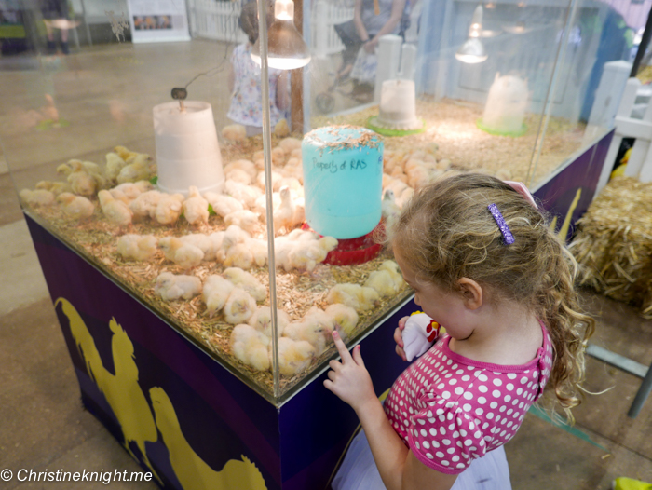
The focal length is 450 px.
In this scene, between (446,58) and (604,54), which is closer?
(446,58)

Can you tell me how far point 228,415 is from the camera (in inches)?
36.2

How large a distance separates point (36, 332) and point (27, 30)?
1.43m

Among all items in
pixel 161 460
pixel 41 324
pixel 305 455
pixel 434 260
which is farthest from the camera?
pixel 41 324

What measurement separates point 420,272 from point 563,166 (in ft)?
5.31

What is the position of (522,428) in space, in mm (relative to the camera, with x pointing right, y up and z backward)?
(715, -664, -1621)

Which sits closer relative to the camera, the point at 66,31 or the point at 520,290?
the point at 520,290

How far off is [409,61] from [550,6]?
1.80ft

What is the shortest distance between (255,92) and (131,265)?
1.87ft

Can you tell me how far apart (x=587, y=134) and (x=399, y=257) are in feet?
6.62

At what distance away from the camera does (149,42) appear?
94 cm

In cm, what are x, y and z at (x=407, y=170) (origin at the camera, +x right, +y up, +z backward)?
(25, 23, -135)

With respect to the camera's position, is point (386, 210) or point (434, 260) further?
point (386, 210)

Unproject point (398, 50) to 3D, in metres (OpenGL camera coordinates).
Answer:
(0.24, 0.65, -1.51)

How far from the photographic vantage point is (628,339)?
2.05 m

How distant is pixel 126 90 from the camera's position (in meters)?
1.08

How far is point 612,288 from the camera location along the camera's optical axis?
2277mm

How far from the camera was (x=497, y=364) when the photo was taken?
700 millimetres

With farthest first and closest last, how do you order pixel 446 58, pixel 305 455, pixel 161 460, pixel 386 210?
pixel 446 58, pixel 161 460, pixel 386 210, pixel 305 455

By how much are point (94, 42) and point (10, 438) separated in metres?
1.38

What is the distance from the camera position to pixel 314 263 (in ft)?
2.90

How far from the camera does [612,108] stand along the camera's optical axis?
250cm

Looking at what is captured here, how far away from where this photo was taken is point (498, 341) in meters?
0.71
